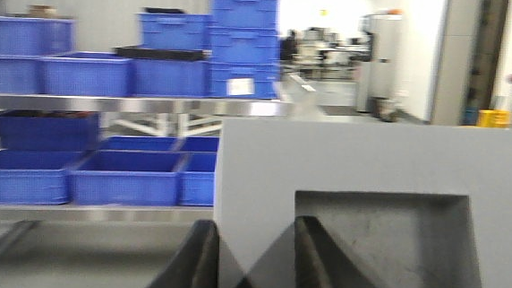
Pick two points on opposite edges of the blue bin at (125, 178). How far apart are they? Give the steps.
True size ≈ 46.8 cm
Edges: (71, 177), (178, 179)
Apparent size = √((178 - 71)² + (179 - 177)²) = 107 px
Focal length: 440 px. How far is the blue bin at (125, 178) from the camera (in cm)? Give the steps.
Distance = focal length × true size / apparent size = 440 × 46.8 / 107 = 192.4 cm
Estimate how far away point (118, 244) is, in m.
2.46
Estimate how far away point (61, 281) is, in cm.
209.4
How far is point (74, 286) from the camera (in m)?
2.06
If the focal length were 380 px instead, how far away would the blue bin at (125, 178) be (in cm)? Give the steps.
Distance = focal length × true size / apparent size = 380 × 46.8 / 107 = 166.2 cm
